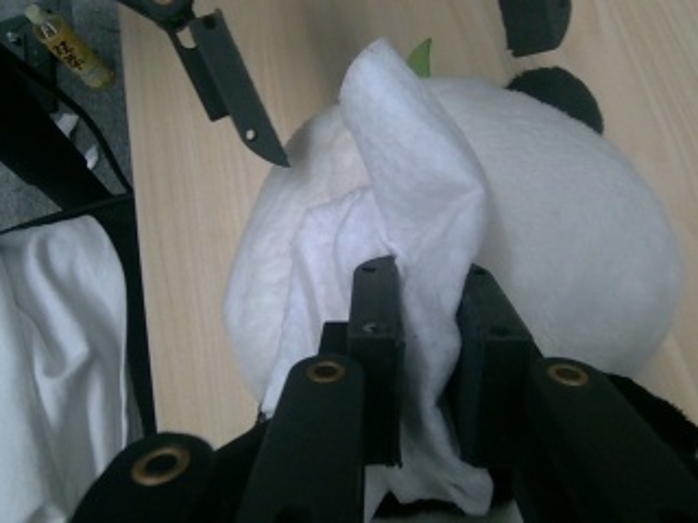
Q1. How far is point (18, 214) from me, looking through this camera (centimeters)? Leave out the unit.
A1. 105.3

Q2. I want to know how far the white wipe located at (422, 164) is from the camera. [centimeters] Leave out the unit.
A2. 9.0

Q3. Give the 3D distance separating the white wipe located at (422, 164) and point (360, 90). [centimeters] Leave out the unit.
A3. 1.9

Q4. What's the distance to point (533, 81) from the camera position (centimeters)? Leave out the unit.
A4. 22.4

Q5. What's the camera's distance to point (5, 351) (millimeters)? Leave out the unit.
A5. 266

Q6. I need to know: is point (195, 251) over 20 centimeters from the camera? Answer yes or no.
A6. yes

